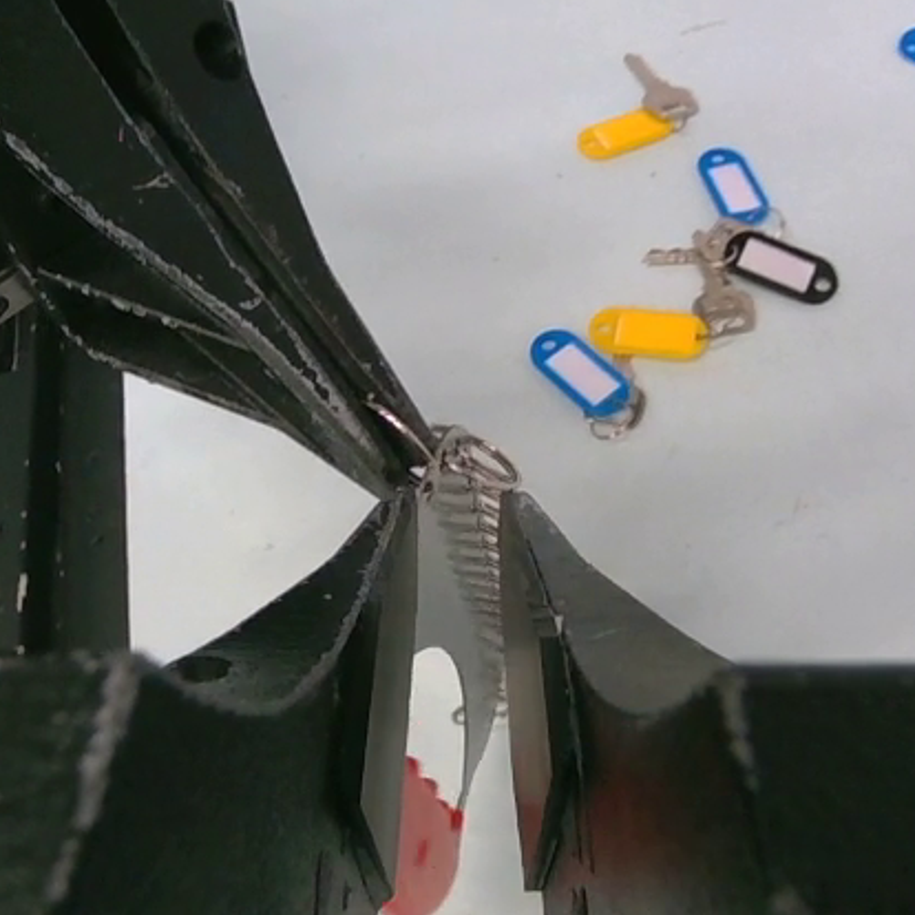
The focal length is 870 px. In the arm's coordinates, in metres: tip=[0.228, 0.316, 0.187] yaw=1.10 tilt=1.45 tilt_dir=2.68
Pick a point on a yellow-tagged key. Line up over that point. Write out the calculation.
Yellow-tagged key: pixel (622, 330)
Going straight down, the gripper lands at: (514, 725)
Error right in the image ≈ 0.050 m
Error up in the image ≈ 0.152 m
Image right, in the arm's axes = (cos(yaw), sin(yaw)) = (cos(1.10), sin(1.10)) = (0.454, 0.891)
Image up, in the arm's axes = (-sin(yaw), cos(yaw)) = (-0.891, 0.454)
Move = error right * image right + error up * image up = 0.050 * (0.454, 0.891) + 0.152 * (-0.891, 0.454) = (-0.113, 0.114) m
Goal = tip + move = (0.228, 0.316) + (-0.113, 0.114) = (0.115, 0.430) m
Length of the move = sqrt((-0.113)^2 + 0.114^2) = 0.161 m
Lined up to begin with (within 0.02 m)? 0.161 >= 0.02, so no
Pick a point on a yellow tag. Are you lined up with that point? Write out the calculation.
Yellow tag: pixel (637, 129)
Going straight down, the gripper lands at: (514, 725)
Error right in the image ≈ 0.070 m
Error up in the image ≈ 0.267 m
Image right, in the arm's axes = (cos(yaw), sin(yaw)) = (cos(1.10), sin(1.10)) = (0.454, 0.891)
Image up, in the arm's axes = (-sin(yaw), cos(yaw)) = (-0.891, 0.454)
Move = error right * image right + error up * image up = 0.070 * (0.454, 0.891) + 0.267 * (-0.891, 0.454) = (-0.206, 0.184) m
Goal = tip + move = (0.228, 0.316) + (-0.206, 0.184) = (0.022, 0.500) m
Length of the move = sqrt((-0.206)^2 + 0.184^2) = 0.276 m
Lined up (within 0.02 m)? 0.276 >= 0.02, so no
